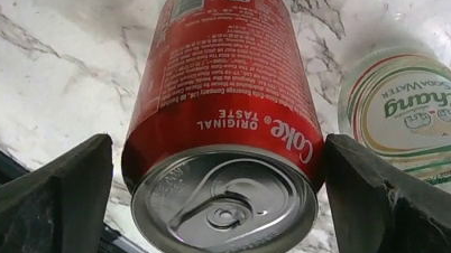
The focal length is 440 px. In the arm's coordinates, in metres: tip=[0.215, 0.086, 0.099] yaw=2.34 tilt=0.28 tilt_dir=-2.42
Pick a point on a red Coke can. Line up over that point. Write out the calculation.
Red Coke can: pixel (220, 152)
Going straight down, the gripper lands at: (218, 141)
Offset right in the image ≈ 0.000 m
Offset up in the image ≈ 0.018 m (as if seen from straight overhead; perspective puts the point's pixel below the landing spot)
Image right, in the arm's axes = (cos(yaw), sin(yaw)) = (cos(2.34), sin(2.34)) = (-0.696, 0.718)
Image up, in the arm's axes = (-sin(yaw), cos(yaw)) = (-0.718, -0.696)
Move = offset right · image right + offset up · image up = 0.000 · (-0.696, 0.718) + 0.018 · (-0.718, -0.696) = (-0.013, -0.013) m
Target = tip + move = (0.215, 0.086) + (-0.013, -0.013) = (0.202, 0.073) m
Distance to move = √((-0.013)² + (-0.013)²) = 0.018 m
Already lined up (within 0.02 m)? 0.018 < 0.02, so yes
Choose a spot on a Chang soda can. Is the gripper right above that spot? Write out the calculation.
Chang soda can: pixel (428, 125)
Going straight down, the gripper lands at: (218, 141)
Offset right in the image ≈ 0.082 m
Offset up in the image ≈ -0.011 m (as if seen from straight overhead; perspective puts the point's pixel above the landing spot)
Image right, in the arm's axes = (cos(yaw), sin(yaw)) = (cos(2.34), sin(2.34)) = (-0.696, 0.718)
Image up, in the arm's axes = (-sin(yaw), cos(yaw)) = (-0.718, -0.696)
Move = offset right · image right + offset up · image up = 0.082 · (-0.696, 0.718) + (-0.011) · (-0.718, -0.696) = (-0.049, 0.067) m
Target = tip + move = (0.215, 0.086) + (-0.049, 0.067) = (0.166, 0.153) m
Distance to move = √((-0.049)² + 0.067²) = 0.083 m
Lined up (within 0.02 m)? 0.083 ≥ 0.02, so no
